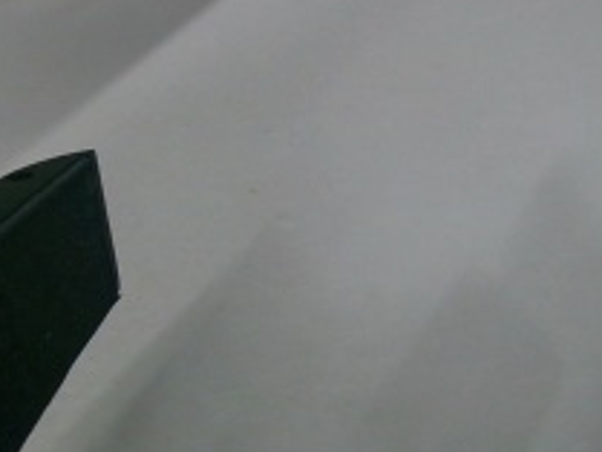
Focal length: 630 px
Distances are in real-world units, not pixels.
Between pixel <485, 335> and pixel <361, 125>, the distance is 0.053m.
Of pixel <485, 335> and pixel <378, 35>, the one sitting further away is pixel <378, 35>.
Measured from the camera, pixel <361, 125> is 0.139m away.
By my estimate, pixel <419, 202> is 0.130m from the camera.
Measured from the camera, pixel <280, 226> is 0.131m away.
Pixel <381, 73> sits 0.145m from the camera.
